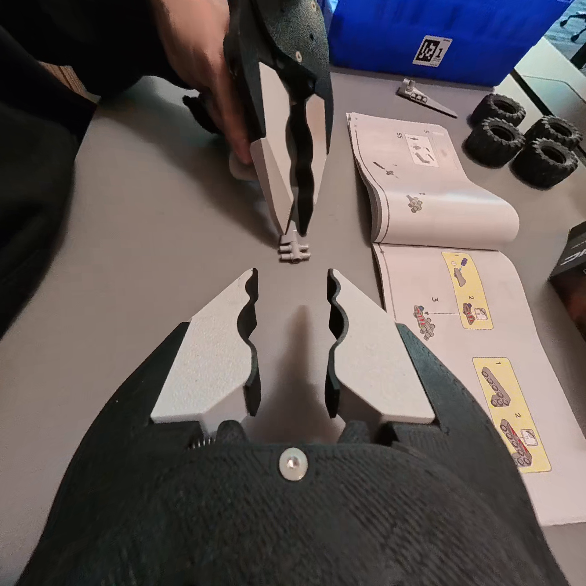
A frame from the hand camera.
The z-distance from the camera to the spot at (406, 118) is 0.31 m.
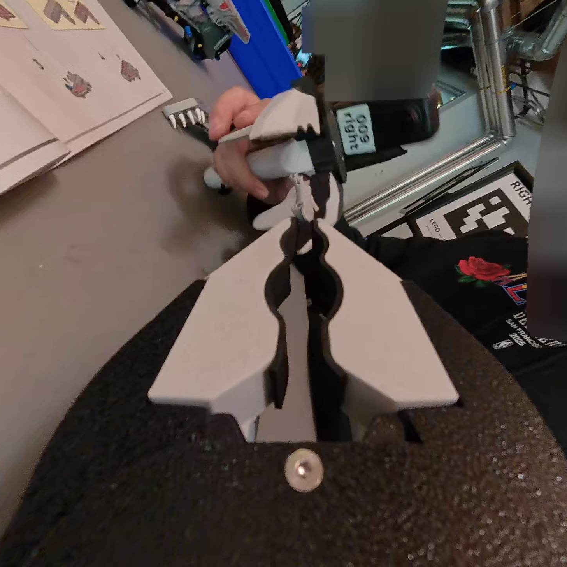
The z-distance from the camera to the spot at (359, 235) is 0.48 m.
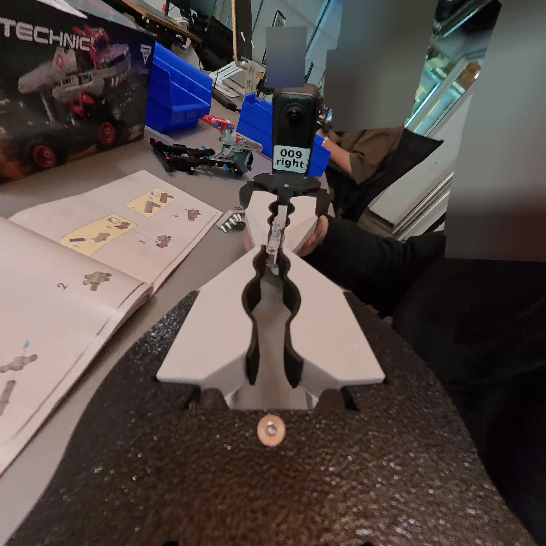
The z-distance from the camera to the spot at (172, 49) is 3.15 m.
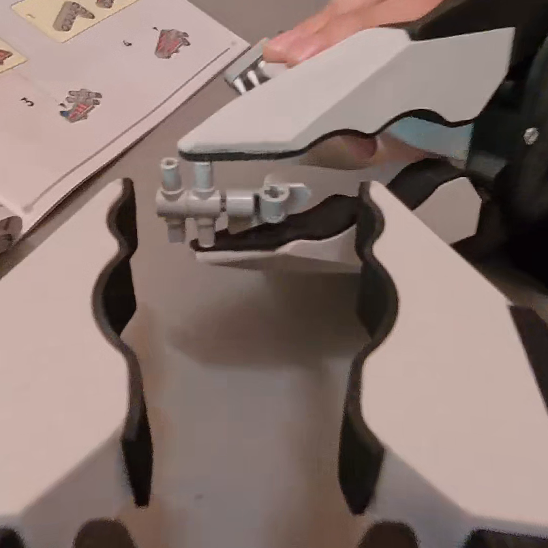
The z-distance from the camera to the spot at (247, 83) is 0.29 m.
